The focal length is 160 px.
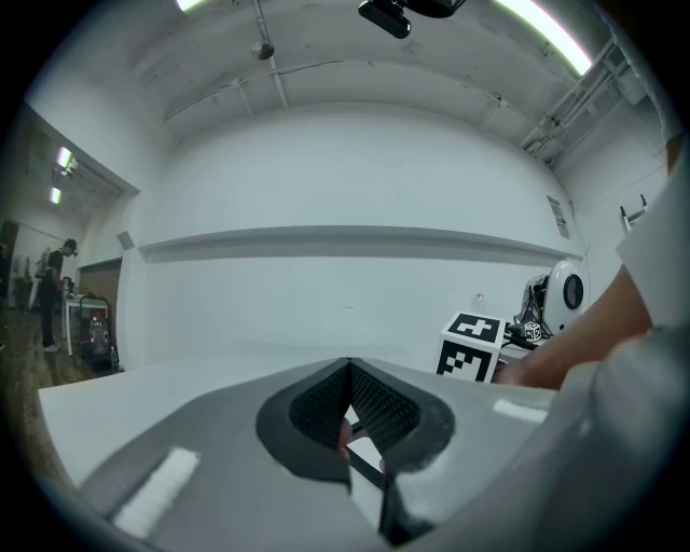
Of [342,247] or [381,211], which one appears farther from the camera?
[342,247]

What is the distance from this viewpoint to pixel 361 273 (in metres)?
1.049

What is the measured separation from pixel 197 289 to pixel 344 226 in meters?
1.248

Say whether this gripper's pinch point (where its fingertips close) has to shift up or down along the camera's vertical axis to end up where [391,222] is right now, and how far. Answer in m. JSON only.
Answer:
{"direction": "up", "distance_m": 0.379}

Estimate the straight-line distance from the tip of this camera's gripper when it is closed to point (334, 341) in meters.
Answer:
0.960

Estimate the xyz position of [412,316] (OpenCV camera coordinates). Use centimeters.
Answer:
(43.4, 26.7, 100.8)

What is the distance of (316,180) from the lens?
1.001 meters

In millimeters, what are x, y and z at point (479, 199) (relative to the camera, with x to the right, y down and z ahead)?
(1031, -591, 986)

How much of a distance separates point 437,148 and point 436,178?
39.5 cm

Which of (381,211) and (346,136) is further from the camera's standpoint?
(346,136)

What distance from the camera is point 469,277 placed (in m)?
1.036

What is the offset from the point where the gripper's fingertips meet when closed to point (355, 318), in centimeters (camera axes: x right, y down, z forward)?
(4.9, 21.8, 90.1)

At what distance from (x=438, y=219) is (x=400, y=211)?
0.262 m

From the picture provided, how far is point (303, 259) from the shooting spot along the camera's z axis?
41.96 inches

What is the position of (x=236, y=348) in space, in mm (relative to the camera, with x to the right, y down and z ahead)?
(-775, 516, 966)

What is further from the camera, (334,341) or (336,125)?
(336,125)

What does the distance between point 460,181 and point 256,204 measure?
1532 millimetres

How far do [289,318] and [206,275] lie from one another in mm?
788

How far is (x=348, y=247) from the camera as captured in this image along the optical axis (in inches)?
42.24

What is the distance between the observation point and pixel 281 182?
100.3 centimetres

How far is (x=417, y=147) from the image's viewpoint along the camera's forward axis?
1066mm

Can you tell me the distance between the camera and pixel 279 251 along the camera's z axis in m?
1.075

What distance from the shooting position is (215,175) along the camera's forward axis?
104.0 centimetres

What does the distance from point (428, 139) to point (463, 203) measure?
0.694 meters

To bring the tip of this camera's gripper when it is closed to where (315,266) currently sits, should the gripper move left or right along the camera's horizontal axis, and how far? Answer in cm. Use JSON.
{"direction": "left", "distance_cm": 21.2}
